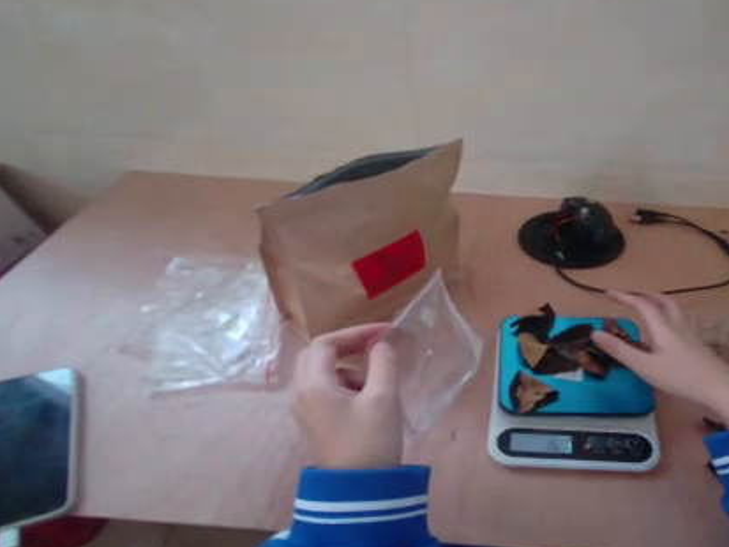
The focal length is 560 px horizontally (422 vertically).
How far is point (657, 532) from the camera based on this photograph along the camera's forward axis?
36.6 centimetres

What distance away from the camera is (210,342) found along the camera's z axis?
570mm

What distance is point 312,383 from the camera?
1.084ft

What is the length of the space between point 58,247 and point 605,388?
622mm

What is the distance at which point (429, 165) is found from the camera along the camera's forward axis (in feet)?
1.419

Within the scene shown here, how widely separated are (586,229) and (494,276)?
0.126 m

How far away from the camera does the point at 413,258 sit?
1.599ft

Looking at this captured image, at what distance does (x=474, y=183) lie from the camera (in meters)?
0.679

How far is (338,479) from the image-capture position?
1.017 feet

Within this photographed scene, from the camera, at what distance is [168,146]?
2.526ft

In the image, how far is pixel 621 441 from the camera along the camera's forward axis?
0.406 m

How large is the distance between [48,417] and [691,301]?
582 mm

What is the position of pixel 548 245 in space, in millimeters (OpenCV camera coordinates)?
(207, -43, 610)

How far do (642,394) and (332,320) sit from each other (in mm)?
277

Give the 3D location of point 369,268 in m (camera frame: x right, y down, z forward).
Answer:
(0.007, -0.006, 0.477)

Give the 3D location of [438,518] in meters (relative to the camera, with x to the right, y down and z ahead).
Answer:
(0.056, 0.241, 0.414)
